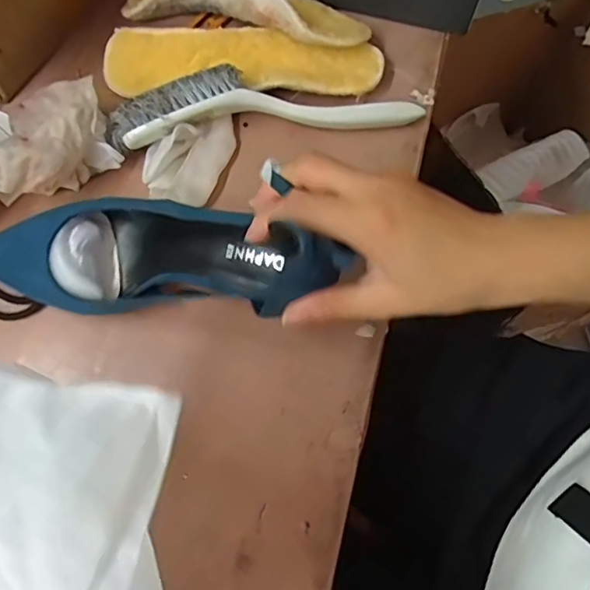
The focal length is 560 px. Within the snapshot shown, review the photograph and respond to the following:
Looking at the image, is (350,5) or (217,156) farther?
(350,5)

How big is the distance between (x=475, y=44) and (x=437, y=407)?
2.571 ft

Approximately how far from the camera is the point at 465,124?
3.663 ft

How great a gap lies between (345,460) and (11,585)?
0.23m

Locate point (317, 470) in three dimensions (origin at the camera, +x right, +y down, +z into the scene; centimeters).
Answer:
(1.4, 11.2, 36.2)

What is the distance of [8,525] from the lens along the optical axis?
169 mm

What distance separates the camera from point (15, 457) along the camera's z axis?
18.3 centimetres

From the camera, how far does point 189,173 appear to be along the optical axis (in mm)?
412

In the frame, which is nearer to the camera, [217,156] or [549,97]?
[217,156]

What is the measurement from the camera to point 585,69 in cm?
95.7

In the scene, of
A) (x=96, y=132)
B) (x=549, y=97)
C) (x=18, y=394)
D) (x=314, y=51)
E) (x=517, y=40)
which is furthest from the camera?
(x=549, y=97)

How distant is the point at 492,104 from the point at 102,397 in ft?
3.54

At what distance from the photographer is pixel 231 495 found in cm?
35.7

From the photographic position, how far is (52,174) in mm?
380

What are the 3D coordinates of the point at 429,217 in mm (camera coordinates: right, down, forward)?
(65, -38, 276)

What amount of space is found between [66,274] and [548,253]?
0.28m

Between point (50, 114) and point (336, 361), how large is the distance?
26.2 centimetres

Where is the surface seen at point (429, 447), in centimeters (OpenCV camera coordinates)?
(10.8, 12.3, 45.9)

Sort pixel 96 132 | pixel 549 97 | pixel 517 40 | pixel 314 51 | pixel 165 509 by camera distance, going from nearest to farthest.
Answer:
pixel 165 509
pixel 96 132
pixel 314 51
pixel 517 40
pixel 549 97

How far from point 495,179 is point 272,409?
2.251 ft

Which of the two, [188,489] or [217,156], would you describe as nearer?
[188,489]

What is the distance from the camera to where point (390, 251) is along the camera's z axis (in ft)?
0.90

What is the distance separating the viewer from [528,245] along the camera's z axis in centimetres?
28.6
